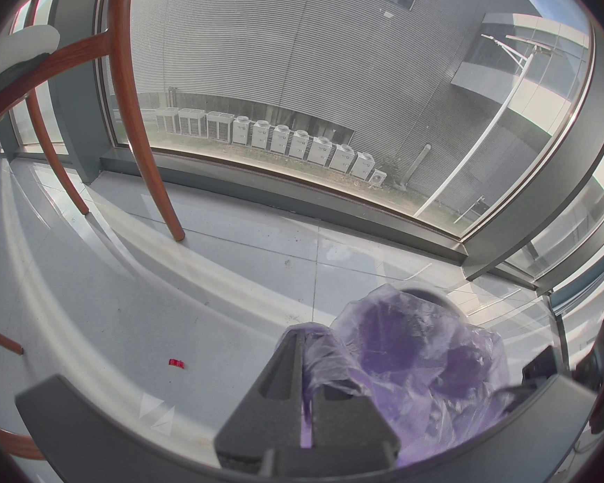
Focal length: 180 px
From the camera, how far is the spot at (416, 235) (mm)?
568mm

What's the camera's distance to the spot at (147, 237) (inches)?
13.9in

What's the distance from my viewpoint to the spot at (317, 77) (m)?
0.320m

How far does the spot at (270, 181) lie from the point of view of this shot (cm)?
50.2cm

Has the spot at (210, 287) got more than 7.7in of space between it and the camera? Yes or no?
yes

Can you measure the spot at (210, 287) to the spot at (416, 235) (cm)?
64.1cm

